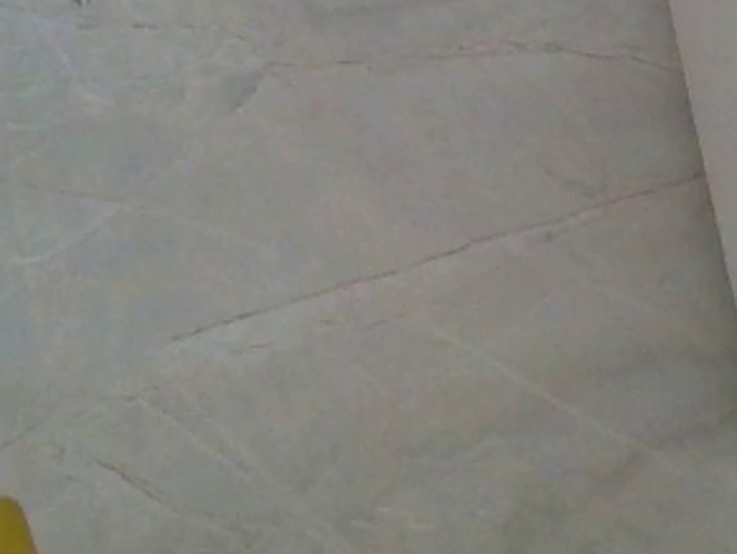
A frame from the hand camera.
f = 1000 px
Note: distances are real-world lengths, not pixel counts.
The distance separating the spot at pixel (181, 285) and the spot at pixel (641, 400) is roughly 7.6 centimeters.
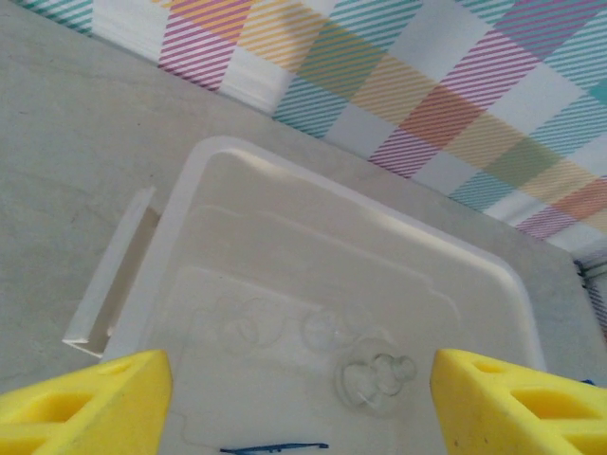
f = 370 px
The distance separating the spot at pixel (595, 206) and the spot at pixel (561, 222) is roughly 6.1 centimeters.
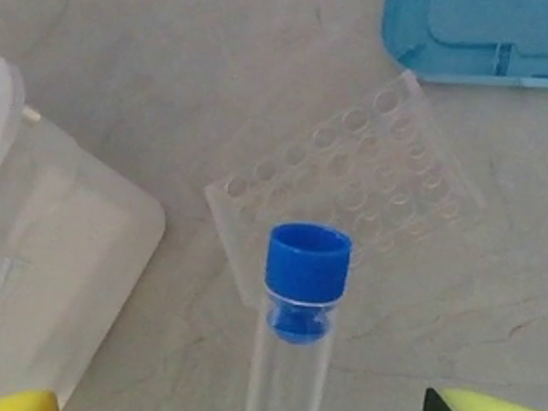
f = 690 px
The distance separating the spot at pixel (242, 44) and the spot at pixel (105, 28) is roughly 13.1 centimeters.
